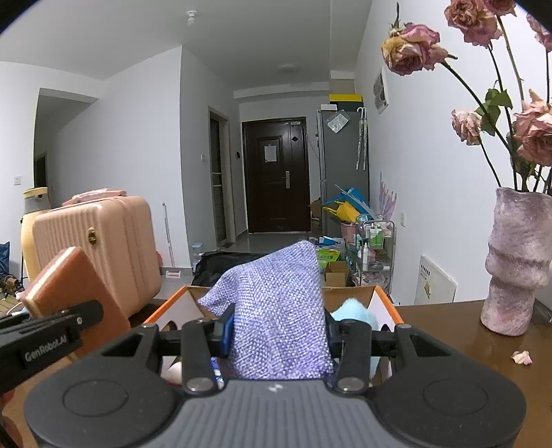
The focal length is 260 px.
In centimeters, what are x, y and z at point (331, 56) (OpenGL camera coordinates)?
(68.4, 242.2, -249.8)

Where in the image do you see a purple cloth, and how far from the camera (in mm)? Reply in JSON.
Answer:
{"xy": [276, 310], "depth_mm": 112}

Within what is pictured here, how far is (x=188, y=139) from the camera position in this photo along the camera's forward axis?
2.593 m

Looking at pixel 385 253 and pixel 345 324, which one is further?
pixel 385 253

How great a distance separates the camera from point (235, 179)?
419.0cm

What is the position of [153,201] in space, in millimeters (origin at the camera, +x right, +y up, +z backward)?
(-1399, 538, -2638)

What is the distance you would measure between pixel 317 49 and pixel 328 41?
0.876ft

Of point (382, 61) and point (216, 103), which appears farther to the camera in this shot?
point (216, 103)

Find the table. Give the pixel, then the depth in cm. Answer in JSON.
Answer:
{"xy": [448, 331], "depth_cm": 34.2}

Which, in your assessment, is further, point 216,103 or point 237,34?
point 216,103

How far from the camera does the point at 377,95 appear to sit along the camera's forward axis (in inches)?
69.57

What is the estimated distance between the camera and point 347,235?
8.224 ft

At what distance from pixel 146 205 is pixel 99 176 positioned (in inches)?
121.88

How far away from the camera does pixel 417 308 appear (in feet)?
1.410

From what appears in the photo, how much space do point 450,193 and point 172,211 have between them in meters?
2.571

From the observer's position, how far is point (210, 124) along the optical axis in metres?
3.375

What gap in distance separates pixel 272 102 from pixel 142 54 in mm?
2604

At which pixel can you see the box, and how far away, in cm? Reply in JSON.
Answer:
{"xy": [387, 303], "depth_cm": 32.7}

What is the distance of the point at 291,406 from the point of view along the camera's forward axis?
49mm

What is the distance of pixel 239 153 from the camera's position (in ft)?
14.349
